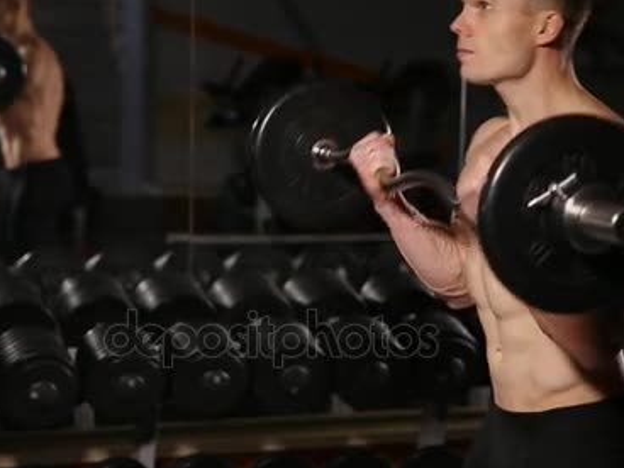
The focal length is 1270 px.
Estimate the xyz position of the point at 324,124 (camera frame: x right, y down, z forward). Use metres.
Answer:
(0.02, -0.19, 2.19)

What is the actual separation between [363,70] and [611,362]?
3.32 m

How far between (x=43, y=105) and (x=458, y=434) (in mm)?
1855

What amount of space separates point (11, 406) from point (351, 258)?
5.29 ft

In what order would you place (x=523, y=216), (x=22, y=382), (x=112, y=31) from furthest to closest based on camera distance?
(x=112, y=31) → (x=22, y=382) → (x=523, y=216)

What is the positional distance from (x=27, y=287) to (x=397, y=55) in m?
2.18

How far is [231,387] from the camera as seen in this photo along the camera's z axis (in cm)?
313

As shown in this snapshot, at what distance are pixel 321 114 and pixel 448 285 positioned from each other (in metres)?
0.37

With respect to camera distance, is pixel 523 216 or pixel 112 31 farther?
pixel 112 31

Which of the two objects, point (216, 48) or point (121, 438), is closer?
point (121, 438)

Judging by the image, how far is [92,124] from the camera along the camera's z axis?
15.1 feet

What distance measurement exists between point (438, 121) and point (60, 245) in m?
1.54

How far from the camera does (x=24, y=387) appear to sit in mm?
2936

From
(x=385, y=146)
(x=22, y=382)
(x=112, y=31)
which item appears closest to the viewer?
(x=385, y=146)

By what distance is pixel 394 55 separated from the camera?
507cm

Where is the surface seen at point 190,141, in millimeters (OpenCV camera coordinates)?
(-455, -347, 4749)

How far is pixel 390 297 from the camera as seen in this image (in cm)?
357

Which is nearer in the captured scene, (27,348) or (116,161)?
(27,348)

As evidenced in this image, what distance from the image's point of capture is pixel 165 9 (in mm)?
4714

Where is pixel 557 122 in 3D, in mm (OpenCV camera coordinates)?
(304, -138, 1586)

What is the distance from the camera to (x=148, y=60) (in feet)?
15.5

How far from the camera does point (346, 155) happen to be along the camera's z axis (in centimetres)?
216

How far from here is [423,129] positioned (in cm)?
498
